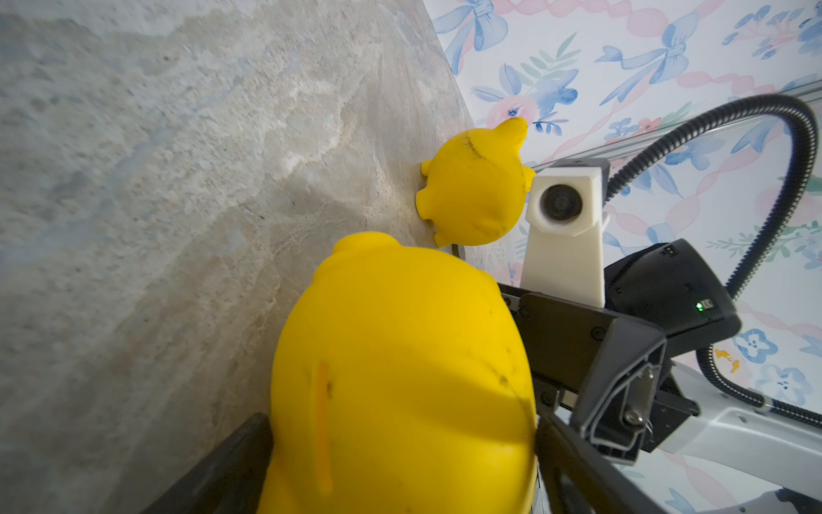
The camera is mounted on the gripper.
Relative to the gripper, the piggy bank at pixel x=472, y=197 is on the right.
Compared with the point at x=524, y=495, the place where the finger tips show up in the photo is higher.
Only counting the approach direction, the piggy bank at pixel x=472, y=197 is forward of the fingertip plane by 19.3 cm.
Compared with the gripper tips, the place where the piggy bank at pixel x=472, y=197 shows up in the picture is higher.
